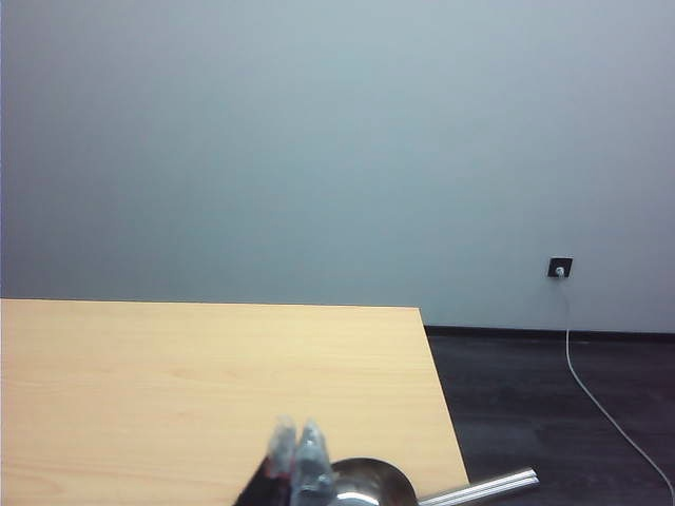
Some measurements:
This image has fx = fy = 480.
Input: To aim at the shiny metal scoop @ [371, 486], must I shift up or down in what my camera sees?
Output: Down
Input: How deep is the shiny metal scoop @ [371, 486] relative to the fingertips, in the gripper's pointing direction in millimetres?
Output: 198 mm
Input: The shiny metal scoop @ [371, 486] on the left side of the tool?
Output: No
